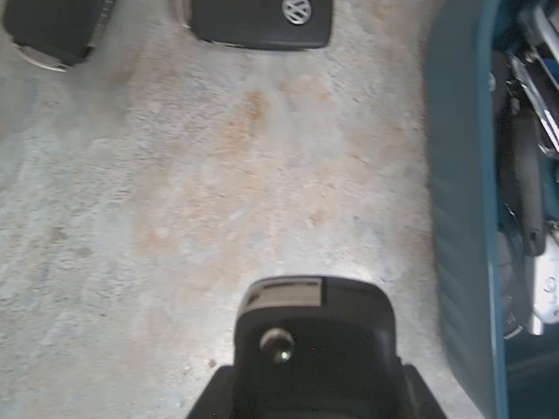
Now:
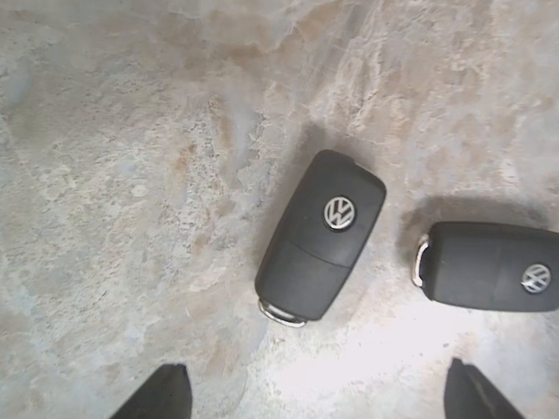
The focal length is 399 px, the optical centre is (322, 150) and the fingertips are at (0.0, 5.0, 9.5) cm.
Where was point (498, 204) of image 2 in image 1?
out of view
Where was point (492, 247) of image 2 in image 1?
out of view
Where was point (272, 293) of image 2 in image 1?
[19, 25]
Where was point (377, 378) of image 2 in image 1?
[170, 143]
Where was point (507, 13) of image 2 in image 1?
out of view
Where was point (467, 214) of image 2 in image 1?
out of view
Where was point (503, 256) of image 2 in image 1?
out of view
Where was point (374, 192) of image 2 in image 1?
out of view
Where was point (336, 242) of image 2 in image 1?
out of view
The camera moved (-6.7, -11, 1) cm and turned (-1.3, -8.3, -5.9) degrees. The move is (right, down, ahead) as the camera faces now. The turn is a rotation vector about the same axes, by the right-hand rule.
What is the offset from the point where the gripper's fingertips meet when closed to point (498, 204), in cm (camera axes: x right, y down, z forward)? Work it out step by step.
Same point in image 1: out of view, so can't triangulate
Depth ≈ 17.4 cm
Right of the camera ≈ 7.7 cm
Down from the camera ≈ 2.2 cm
Offset = (right, down, depth) - fingertips = (7.7, 2.2, 17.4) - (0.0, 5.0, 9.5) = (7.7, -2.8, 7.9) cm
Is that point where the fingertips would close? no
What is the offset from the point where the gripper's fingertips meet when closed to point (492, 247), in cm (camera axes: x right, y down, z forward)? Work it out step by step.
Same point in image 1: out of view, so can't triangulate
Depth ≈ 16.1 cm
Right of the camera ≈ 6.9 cm
Down from the camera ≈ 3.7 cm
Offset = (right, down, depth) - fingertips = (6.9, 3.7, 16.1) - (0.0, 5.0, 9.5) = (6.9, -1.3, 6.6) cm
Is that point where the fingertips would close? no
